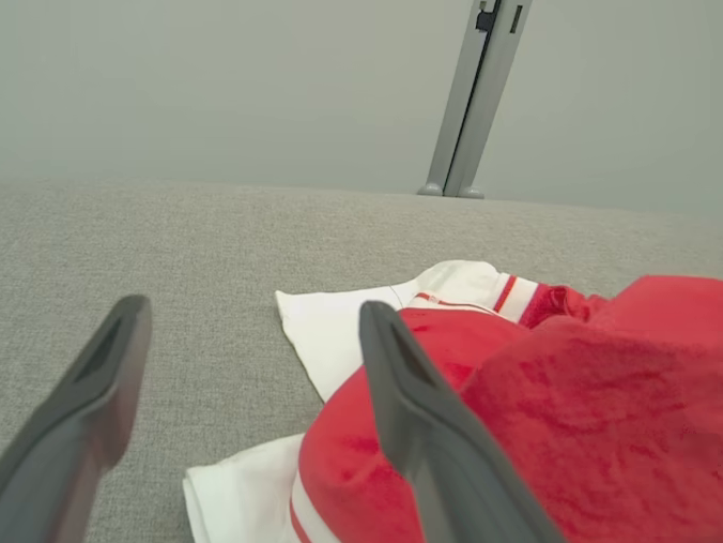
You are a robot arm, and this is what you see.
camera range to pixel (542,88): 0.839 m
camera range to pixel (704,439): 0.174 m
camera range to pixel (537,179): 0.919 m
camera range to pixel (433,6): 0.754 m
camera range to pixel (371,166): 0.860 m
